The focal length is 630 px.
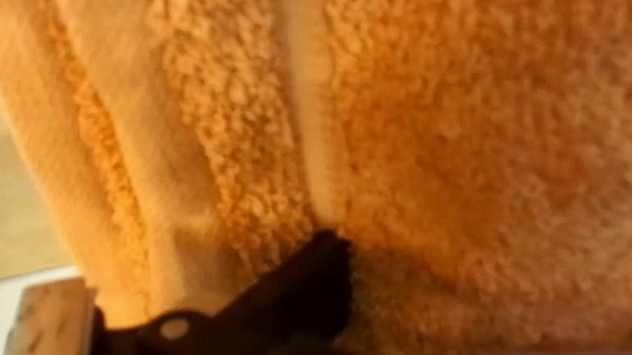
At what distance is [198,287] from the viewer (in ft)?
0.459

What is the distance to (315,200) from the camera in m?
0.128

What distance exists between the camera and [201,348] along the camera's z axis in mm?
100

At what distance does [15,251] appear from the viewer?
31.6cm

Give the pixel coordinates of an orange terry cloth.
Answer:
(524, 53)

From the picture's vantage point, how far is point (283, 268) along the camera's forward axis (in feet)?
0.397

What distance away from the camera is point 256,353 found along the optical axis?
9.7 centimetres

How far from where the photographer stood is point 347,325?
3.73 inches
